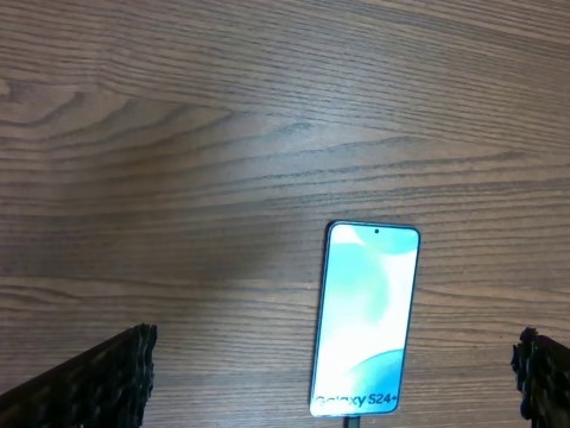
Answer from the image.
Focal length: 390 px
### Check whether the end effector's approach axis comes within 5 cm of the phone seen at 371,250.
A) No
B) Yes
A

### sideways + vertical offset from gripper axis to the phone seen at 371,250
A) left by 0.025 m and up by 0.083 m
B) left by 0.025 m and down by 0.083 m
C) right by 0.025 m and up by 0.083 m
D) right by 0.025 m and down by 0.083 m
D

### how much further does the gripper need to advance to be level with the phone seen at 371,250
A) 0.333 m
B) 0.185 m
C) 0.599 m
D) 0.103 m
B

